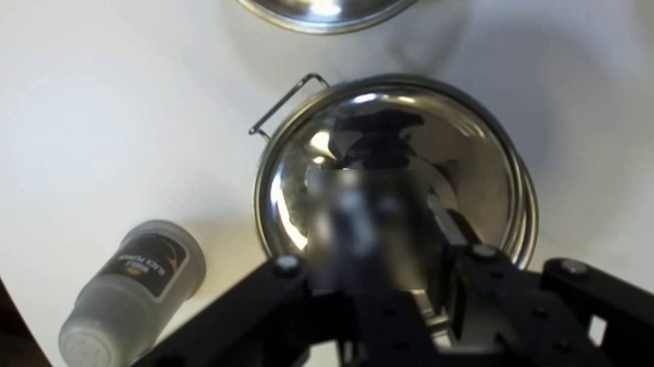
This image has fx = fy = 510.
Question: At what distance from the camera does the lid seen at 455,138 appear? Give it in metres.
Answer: 0.177 metres

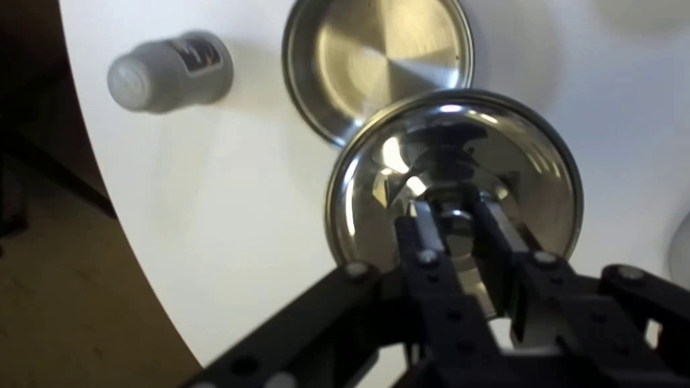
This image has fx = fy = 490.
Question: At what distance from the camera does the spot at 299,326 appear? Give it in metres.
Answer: 0.101 metres

